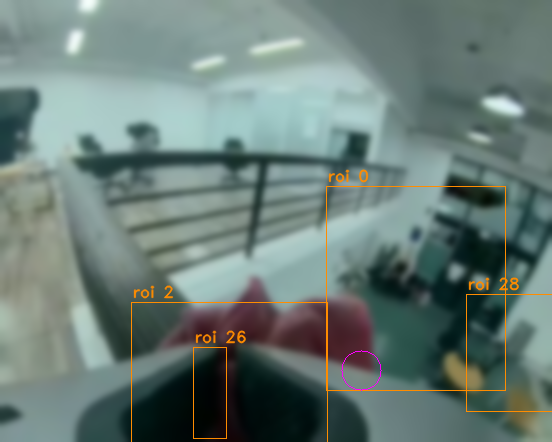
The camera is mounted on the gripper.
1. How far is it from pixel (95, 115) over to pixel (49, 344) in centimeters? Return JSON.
{"estimate_cm": 633}
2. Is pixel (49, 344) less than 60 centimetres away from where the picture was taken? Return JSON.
{"estimate": false}
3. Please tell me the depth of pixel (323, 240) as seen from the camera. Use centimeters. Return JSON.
{"estimate_cm": 277}
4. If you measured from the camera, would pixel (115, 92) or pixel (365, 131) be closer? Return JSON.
{"estimate": "pixel (115, 92)"}
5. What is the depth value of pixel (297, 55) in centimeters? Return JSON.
{"estimate_cm": 498}
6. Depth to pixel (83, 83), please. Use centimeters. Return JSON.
{"estimate_cm": 412}
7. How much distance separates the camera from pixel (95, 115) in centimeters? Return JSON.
{"estimate_cm": 466}
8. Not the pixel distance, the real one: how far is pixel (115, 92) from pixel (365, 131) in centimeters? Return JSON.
{"estimate_cm": 780}
